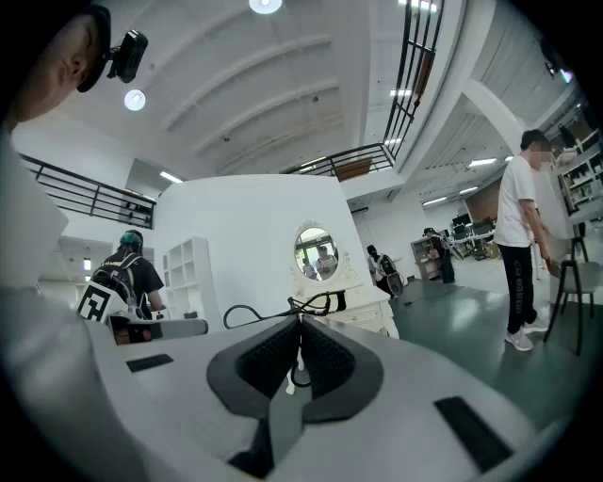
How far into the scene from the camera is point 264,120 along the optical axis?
369.9cm

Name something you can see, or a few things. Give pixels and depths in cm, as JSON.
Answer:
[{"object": "vanity", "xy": [363, 305], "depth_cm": 92.9}]

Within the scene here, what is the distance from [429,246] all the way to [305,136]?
5691 millimetres

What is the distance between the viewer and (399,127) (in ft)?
7.458

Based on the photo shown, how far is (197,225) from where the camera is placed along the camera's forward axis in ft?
6.603

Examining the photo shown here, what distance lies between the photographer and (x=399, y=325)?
1.536 meters

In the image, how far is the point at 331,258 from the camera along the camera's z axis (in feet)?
4.829

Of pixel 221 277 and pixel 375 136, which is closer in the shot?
pixel 221 277

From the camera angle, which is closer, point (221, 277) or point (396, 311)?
point (221, 277)

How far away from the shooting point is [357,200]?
3.298 m

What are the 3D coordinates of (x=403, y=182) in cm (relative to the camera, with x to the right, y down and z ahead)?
(246.2, -148.0, 282.7)

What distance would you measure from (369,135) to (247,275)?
18.946 feet

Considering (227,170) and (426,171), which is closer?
(426,171)

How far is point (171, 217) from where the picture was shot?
2239 millimetres

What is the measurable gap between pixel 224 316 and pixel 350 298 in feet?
5.201

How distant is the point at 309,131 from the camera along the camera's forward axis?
4475mm

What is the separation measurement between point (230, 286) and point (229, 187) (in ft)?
4.752

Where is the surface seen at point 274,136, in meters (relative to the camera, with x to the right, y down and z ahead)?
(-0.971, -3.900, 4.431)
